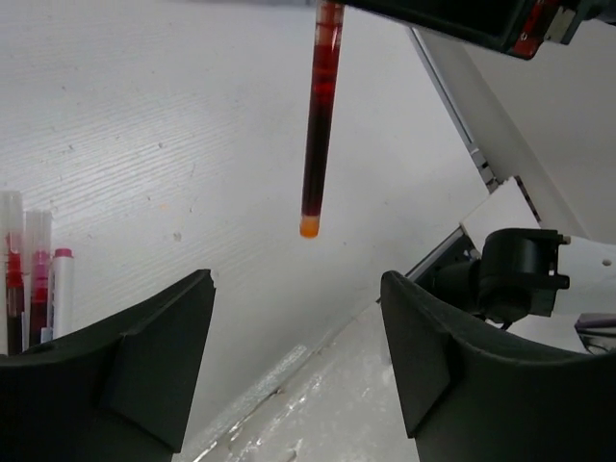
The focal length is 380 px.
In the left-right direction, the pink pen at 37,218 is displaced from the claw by 19 centimetres to the left.
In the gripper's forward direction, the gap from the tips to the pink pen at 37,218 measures 10 centimetres.
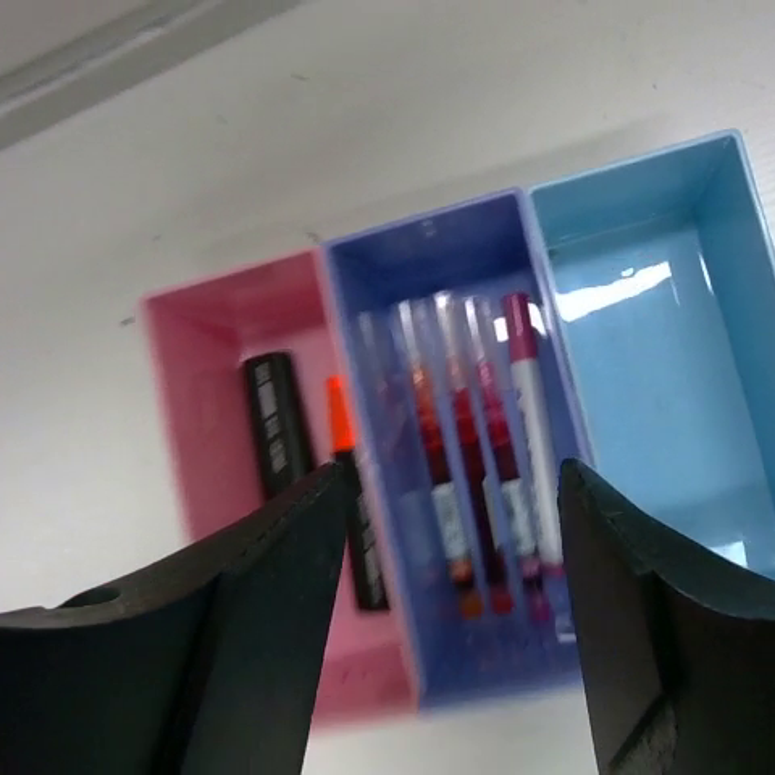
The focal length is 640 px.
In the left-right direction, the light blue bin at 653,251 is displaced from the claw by 8 centimetres to the right.
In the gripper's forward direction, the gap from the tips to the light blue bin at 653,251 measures 14 centimetres.
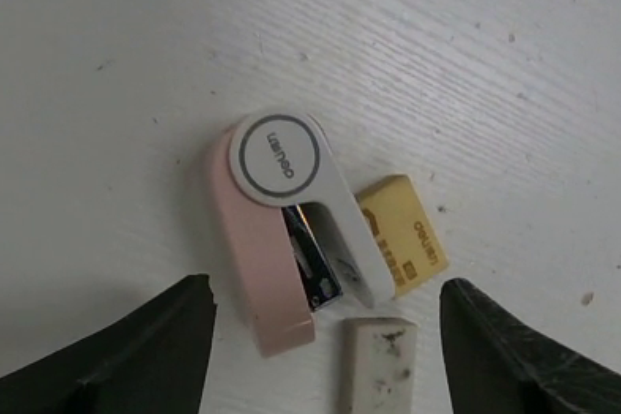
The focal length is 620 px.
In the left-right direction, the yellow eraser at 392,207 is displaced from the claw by 2 centimetres to the right.
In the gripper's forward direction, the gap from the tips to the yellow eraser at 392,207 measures 4 centimetres.
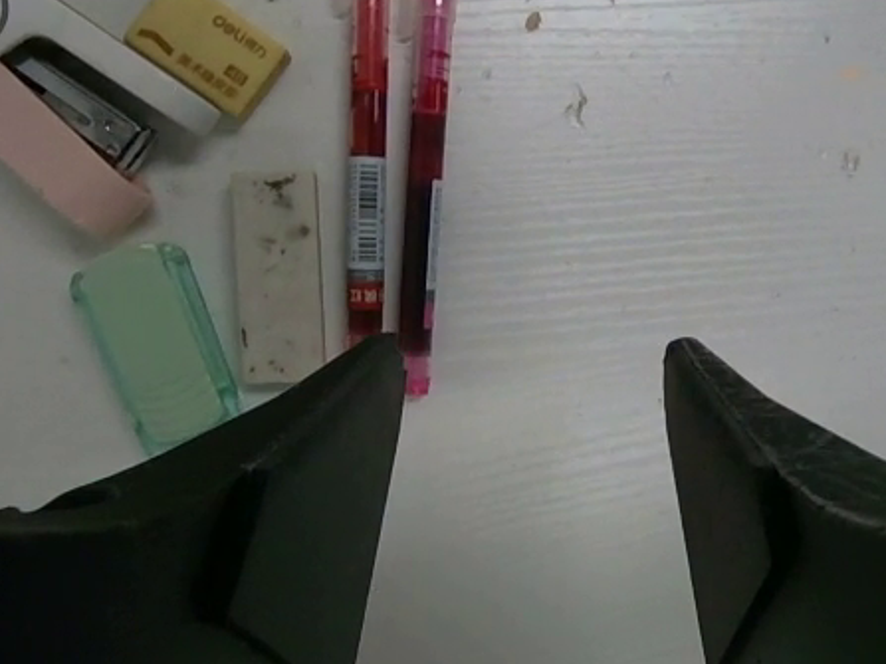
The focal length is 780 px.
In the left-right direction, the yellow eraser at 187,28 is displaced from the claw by 9 centimetres to the left.
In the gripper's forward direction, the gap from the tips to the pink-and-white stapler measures 6 centimetres.
